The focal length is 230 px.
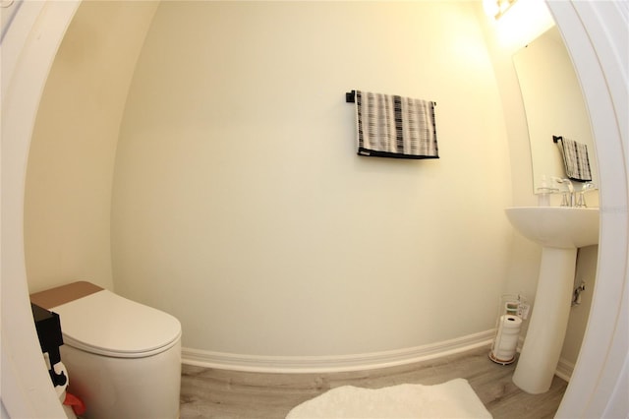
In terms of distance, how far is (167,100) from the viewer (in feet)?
4.33

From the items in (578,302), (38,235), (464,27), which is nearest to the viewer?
(38,235)

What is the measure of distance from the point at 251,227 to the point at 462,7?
2.04 meters

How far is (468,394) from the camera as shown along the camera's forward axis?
1140 mm

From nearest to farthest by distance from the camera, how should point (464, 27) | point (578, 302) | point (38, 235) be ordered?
point (38, 235), point (578, 302), point (464, 27)

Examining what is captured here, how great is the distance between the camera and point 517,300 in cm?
152

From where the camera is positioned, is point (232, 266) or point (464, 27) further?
point (464, 27)

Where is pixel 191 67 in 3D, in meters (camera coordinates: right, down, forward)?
(-0.72, -0.83, 1.32)

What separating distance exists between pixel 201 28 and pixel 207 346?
6.13 ft

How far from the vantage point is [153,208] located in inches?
52.1

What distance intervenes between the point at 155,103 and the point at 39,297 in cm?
111

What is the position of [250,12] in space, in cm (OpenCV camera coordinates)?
(-38, -115, 132)

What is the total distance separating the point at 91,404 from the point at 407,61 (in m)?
2.26

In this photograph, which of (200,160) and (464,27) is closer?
(200,160)

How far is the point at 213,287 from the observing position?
132cm

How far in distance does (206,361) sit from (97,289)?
0.70 meters

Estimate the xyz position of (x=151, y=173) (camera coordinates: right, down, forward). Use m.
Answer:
(-0.95, -0.21, 1.32)

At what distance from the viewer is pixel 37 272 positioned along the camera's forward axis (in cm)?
106

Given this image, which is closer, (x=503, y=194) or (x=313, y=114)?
(x=313, y=114)

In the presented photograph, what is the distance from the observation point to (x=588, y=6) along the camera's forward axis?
505 millimetres

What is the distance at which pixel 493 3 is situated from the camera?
1.48 metres

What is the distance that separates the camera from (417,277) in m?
1.44

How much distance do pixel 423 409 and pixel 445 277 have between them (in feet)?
2.43
